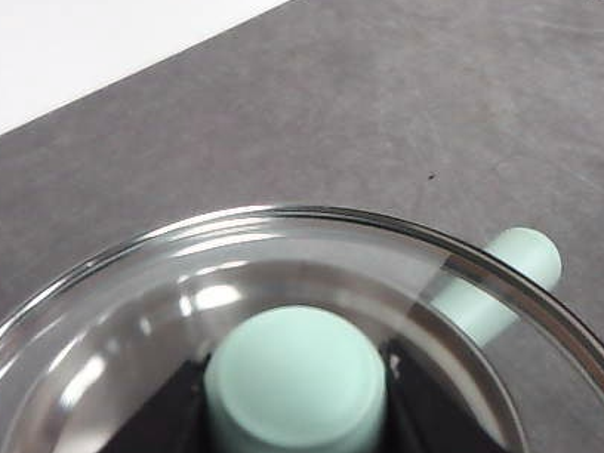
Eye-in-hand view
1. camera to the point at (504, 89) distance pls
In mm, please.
About 594 mm.
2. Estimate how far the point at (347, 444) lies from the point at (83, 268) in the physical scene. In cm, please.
roughly 10.1 cm
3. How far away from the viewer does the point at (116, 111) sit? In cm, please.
Depth: 57.0 cm.
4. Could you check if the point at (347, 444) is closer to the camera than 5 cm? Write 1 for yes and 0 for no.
0
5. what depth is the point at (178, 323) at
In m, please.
The point at (178, 323) sits about 0.179 m away.
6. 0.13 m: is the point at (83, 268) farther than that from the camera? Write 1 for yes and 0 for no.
1
